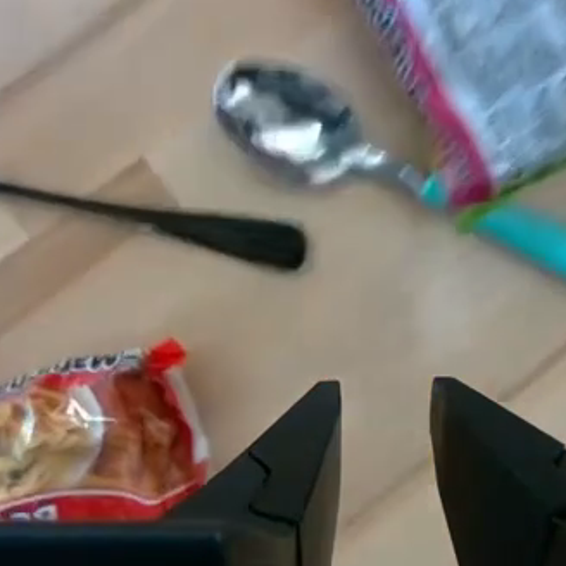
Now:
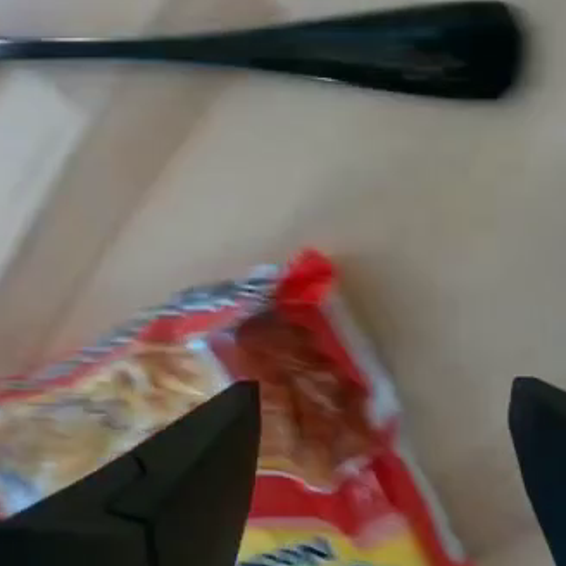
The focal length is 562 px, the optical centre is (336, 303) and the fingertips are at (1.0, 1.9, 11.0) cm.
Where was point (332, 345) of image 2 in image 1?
[176, 403]
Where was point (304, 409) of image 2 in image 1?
[148, 446]
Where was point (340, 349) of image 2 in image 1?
[180, 408]
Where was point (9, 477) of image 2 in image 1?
out of view
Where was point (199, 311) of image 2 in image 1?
[82, 372]
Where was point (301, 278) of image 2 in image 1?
[164, 355]
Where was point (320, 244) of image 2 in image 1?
[173, 341]
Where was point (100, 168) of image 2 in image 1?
[27, 270]
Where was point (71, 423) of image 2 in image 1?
out of view
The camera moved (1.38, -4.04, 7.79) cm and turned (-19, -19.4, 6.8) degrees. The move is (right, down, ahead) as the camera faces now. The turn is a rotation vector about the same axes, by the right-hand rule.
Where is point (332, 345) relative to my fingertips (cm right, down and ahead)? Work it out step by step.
In image 1: (176, 403)
Lens distortion: small
With the camera's turn undone = (176, 403) rotated by (19, 19.4, -6.8) degrees = (373, 220)
Parallax in y = 220 − 345 = -125 px
Pixels from centre = 220 − 303 = -83 px
Depth = (focal length × move down − pixels from centre × move ahead) / parallax = (562 × (-4.04) − (-83) × 7.79) / (-125) = (-2270.48 − (-646.57)) / (-125) = -1623.91 / (-125) = 13.0 cm
Right of the camera = (x − centre x) × depth / focal length = (332 − 336) × 13.0 / 562 = -0.1 cm
Down from the camera = (y − centre y) × depth / focal length = (345 − 303) × 13.0 / 562 = 1.0 cm
Offset = (right, down, depth) − fingertips = (-0.1, 1.0, 13.0) − (1.0, 1.9, 11.0) = (-1.1, -0.9, 2.0) cm
Between the fingers? no
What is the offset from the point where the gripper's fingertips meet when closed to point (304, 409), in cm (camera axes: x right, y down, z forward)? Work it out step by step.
In image 1: (148, 446)
Lens distortion: small
With the camera's turn undone = (148, 446) rotated by (19, 19.4, -6.8) degrees = (355, 262)
Parallax in y = 262 − 409 = -147 px
Pixels from centre = 262 − 303 = -41 px
Depth = (focal length × move down − pixels from centre × move ahead) / parallax = (562 × (-4.04) − (-41) × 7.79) / (-147) = (-2270.48 − (-319.39)) / (-147) = -1951.09 / (-147) = 13.3 cm
Right of the camera = (x − centre x) × depth / focal length = (304 − 336) × 13.3 / 562 = -0.8 cm
Down from the camera = (y − centre y) × depth / focal length = (409 − 303) × 13.3 / 562 = 2.5 cm
Offset = (right, down, depth) − fingertips = (-0.8, 2.5, 13.3) − (1.0, 1.9, 11.0) = (-1.8, 0.6, 2.3) cm
Between the fingers? no
